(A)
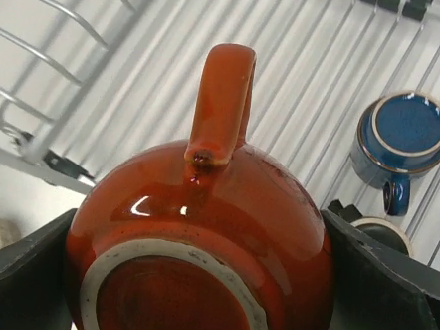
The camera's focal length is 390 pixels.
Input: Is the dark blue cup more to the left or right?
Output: Right.
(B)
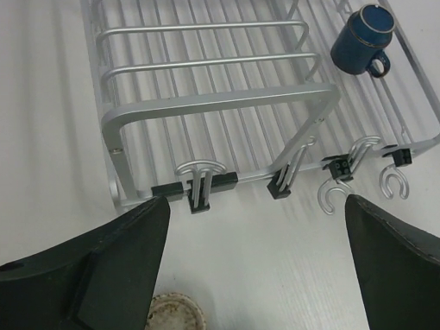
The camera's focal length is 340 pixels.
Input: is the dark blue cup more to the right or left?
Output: Right.
